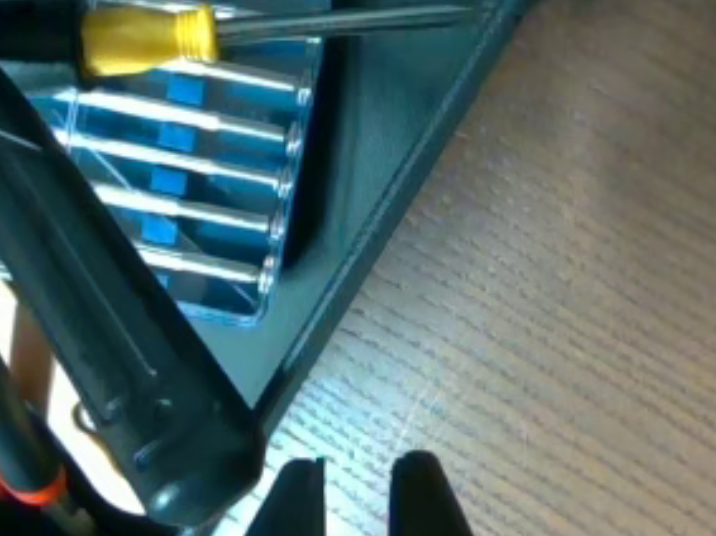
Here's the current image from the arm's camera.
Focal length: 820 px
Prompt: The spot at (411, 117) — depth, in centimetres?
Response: 17.3

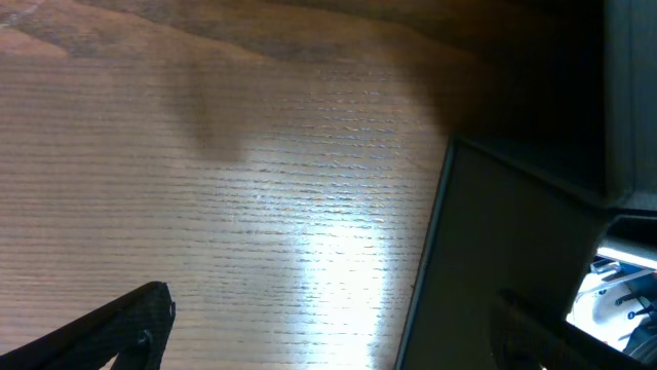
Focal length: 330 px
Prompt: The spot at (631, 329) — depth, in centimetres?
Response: 15.8

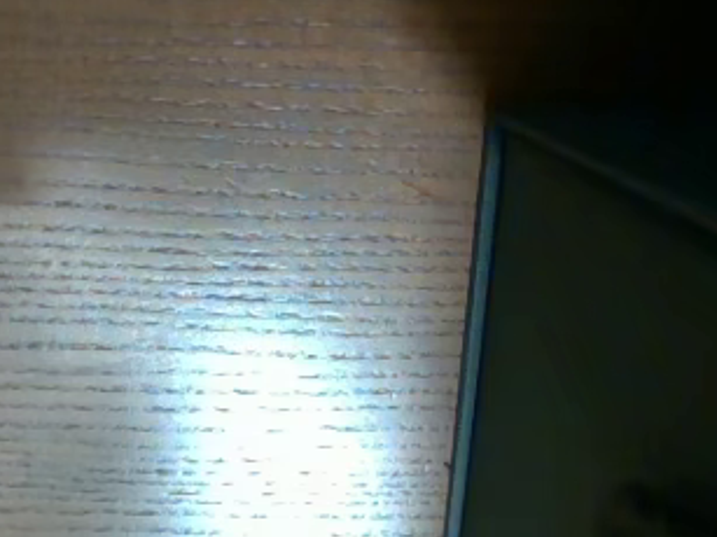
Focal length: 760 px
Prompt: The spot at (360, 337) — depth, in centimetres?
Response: 16.1

